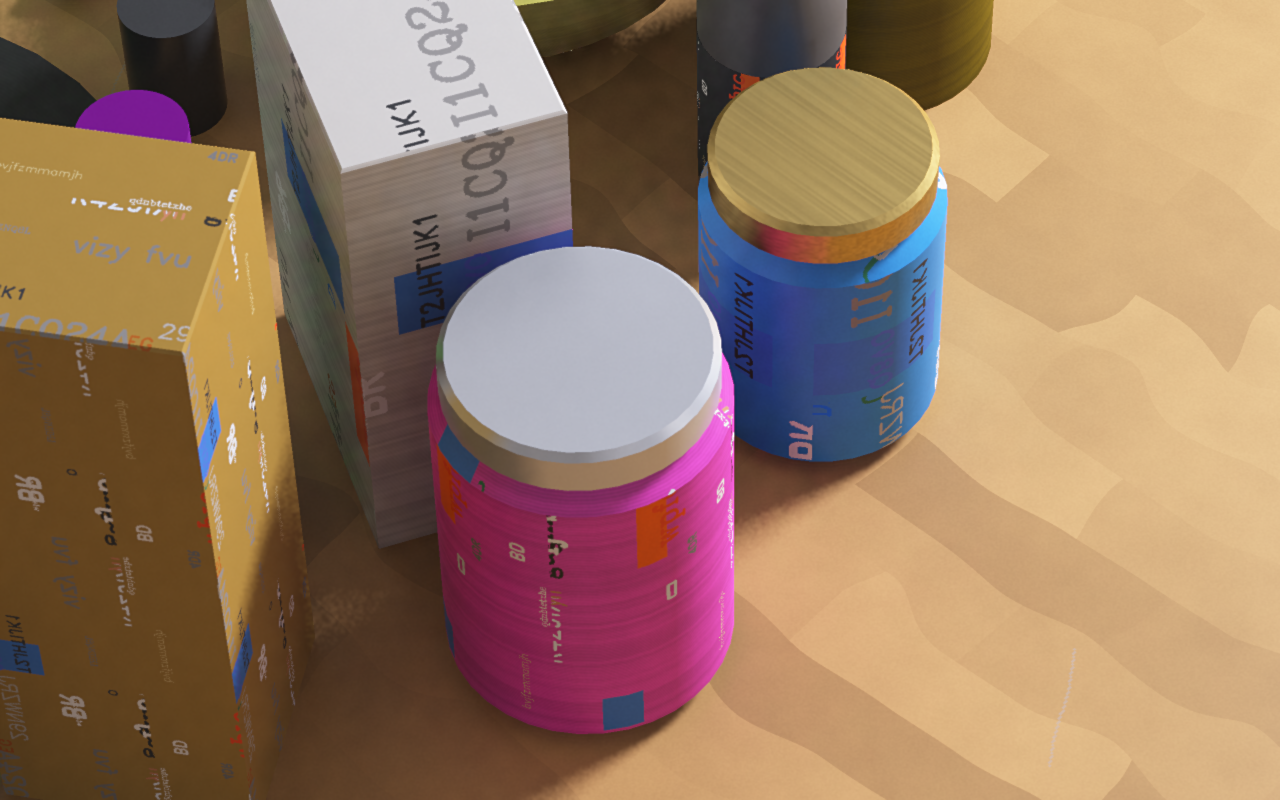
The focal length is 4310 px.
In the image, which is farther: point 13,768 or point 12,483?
point 13,768

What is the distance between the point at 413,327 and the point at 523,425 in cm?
7.4

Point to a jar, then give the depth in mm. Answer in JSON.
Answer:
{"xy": [824, 260], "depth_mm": 1176}

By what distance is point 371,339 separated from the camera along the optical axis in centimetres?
115.9

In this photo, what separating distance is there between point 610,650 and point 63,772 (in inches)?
5.96

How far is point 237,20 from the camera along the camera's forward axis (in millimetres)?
1365

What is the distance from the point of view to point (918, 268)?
1.191 meters

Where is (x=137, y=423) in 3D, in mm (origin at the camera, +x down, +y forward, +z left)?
(6, 1036, 121)

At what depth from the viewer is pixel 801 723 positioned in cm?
118.6

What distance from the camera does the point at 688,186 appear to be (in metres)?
1.316

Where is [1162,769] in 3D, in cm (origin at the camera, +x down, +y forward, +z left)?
(10.1, 117.4, -14.2)

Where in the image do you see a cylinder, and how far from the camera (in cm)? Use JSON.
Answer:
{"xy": [176, 55], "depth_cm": 130.5}

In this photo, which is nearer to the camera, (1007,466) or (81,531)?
(81,531)

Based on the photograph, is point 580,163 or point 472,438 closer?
point 472,438

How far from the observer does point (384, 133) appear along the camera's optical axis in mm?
1115

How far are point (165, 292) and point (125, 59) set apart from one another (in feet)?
1.007

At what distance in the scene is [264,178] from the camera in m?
1.321

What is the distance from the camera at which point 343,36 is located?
1137 mm

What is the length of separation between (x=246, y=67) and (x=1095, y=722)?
1.169ft
